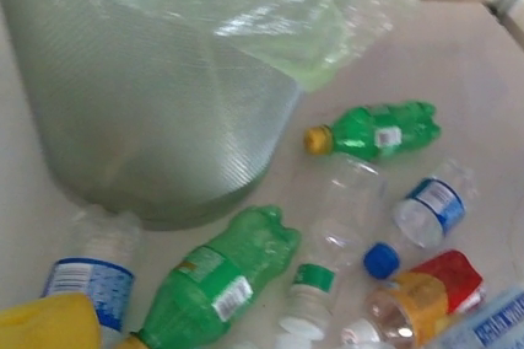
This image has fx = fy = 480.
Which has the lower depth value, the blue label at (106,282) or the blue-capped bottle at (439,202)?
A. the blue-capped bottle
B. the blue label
B

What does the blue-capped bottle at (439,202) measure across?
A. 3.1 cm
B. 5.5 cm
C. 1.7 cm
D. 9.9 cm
B

